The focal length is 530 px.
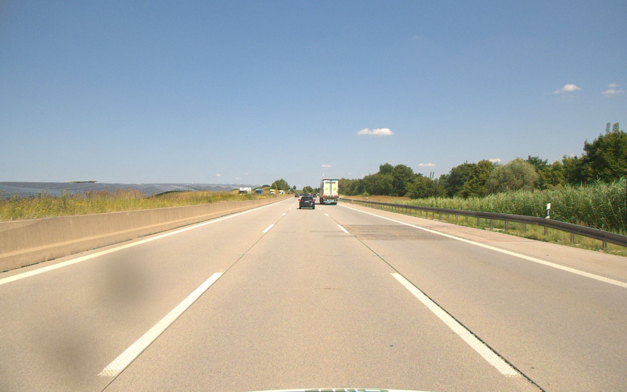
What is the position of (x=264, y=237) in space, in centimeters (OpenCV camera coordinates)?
(-194, 153, 1889)

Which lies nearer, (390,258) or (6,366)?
(6,366)

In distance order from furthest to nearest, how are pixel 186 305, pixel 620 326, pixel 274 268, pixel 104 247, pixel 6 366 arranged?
pixel 104 247 > pixel 274 268 > pixel 186 305 > pixel 620 326 > pixel 6 366

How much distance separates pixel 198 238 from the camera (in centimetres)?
1835

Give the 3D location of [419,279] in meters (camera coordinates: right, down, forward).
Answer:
(1.88, 1.53, 9.85)

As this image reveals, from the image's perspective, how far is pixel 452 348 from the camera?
17.9ft

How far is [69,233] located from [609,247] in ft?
51.3

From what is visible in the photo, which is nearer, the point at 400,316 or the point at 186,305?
the point at 400,316

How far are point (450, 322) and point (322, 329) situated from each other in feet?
5.26

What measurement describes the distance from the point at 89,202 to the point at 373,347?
45.3 feet

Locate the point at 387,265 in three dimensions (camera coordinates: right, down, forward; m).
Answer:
(1.53, 1.54, 11.82)

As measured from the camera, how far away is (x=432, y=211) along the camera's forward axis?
44.2 metres

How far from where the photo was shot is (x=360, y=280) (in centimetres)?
959

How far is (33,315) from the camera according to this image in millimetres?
6616

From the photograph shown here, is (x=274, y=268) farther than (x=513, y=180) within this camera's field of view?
No

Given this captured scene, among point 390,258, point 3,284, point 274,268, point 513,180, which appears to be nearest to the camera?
point 3,284

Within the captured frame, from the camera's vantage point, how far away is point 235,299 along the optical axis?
7.67 m

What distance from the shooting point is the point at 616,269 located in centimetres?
1147

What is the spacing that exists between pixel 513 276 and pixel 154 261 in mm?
7716

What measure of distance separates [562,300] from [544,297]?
340 mm

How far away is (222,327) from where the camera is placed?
6.13m

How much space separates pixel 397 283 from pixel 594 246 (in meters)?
10.7

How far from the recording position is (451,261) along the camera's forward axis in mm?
12697
